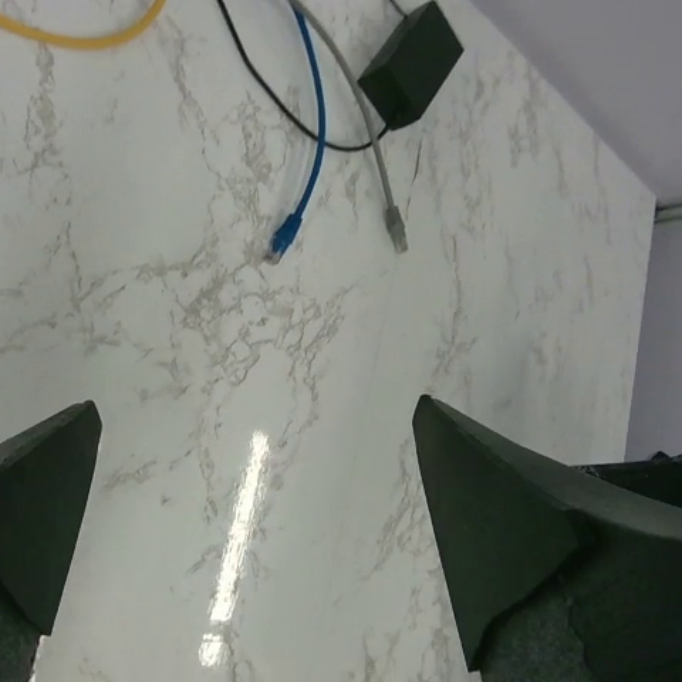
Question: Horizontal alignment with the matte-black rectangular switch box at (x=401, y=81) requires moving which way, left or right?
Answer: Right for the matte-black rectangular switch box.

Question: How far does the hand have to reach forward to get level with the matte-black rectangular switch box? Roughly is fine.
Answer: Roughly 40 cm ahead of the tips.

